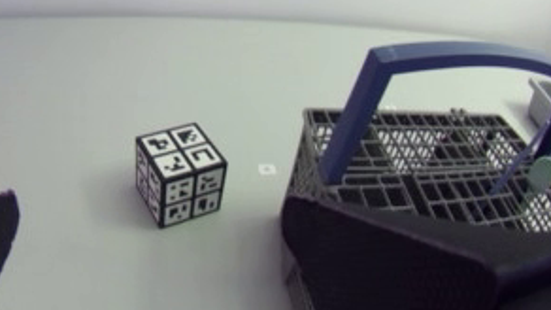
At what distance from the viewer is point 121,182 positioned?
0.396 m

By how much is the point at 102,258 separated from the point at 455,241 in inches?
12.65

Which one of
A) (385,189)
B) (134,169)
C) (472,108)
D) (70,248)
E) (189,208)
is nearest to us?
(385,189)

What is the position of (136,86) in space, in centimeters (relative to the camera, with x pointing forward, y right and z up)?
(52.1, -17.6, 8.8)

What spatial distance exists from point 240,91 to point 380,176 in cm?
31.0

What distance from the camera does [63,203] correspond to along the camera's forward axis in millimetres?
359

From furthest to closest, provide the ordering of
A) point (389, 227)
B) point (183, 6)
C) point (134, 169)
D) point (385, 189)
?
point (183, 6) > point (134, 169) > point (385, 189) > point (389, 227)

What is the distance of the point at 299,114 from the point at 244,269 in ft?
0.790

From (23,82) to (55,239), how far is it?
27.0 centimetres

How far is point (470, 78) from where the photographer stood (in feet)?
2.364

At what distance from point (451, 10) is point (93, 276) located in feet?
2.817

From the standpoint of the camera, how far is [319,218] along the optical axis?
0.097 meters

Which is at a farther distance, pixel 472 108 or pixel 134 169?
pixel 472 108

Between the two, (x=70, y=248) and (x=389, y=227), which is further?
(x=70, y=248)

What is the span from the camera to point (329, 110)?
333 mm

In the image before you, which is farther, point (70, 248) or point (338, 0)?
point (338, 0)

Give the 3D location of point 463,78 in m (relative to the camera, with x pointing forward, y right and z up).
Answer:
(0.714, 0.346, 0.121)

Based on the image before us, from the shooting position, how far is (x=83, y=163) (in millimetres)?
402

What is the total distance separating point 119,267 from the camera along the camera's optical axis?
12.82 inches

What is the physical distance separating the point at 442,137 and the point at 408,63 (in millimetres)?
142

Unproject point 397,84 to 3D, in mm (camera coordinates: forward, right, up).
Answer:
(647, 194, 103)

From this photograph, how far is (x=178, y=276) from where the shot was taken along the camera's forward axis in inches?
13.14

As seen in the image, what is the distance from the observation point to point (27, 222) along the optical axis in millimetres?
331
